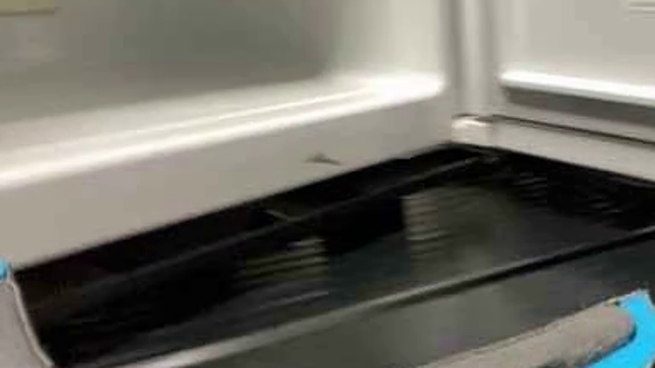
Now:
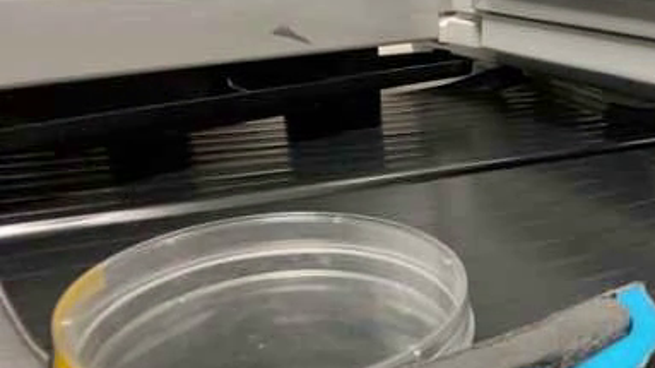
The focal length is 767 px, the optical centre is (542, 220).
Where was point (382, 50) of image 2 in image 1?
[403, 156]
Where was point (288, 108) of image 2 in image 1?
[323, 226]
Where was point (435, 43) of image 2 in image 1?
[452, 143]
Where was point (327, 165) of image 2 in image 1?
[363, 282]
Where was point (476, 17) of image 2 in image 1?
[489, 120]
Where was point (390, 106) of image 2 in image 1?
[415, 209]
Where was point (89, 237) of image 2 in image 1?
out of view
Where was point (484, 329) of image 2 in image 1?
out of view
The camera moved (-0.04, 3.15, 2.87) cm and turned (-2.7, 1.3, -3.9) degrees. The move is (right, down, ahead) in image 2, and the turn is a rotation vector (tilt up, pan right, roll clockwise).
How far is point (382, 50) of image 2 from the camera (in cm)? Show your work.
Match in image 1: (403, 156)
Lens distortion: small
Corrected for the turn = (403, 156) rotated by (2.7, -1.3, 3.9) degrees = (390, 109)
Disparity in y = 109 - 50 = 59 px
Pixels from centre = 109 - 220 = -111 px
Depth = (focal length · move down - pixels from centre · move ahead) / disparity = (767 · 3.15 - (-111) · 2.87) / 59 = (2416.05 - (-318.57)) / 59 = 2734.62 / 59 = 46.3 cm
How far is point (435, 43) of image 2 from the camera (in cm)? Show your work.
Match in image 1: (452, 143)
Lens distortion: small
Corrected for the turn = (452, 143) rotated by (2.7, -1.3, 3.9) degrees = (440, 99)
Disparity in y = 99 - 43 = 56 px
Pixels from centre = 99 - 220 = -121 px
Depth = (focal length · move down - pixels from centre · move ahead) / disparity = (767 · 3.15 - (-121) · 2.87) / 56 = (2416.05 - (-347.27)) / 56 = 2763.32 / 56 = 49.3 cm
